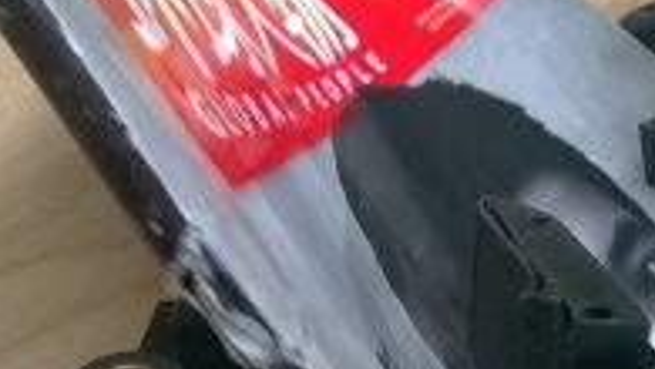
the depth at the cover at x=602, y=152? Its depth is about 19.7 centimeters.
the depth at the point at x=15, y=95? Its depth is about 15.2 centimeters.
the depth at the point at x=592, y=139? Its depth is about 19.9 centimeters.
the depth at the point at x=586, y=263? Its depth is about 8.4 centimeters.
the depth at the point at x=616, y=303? Its depth is about 7.5 centimeters.
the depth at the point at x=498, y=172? Its depth is about 17.7 centimeters.
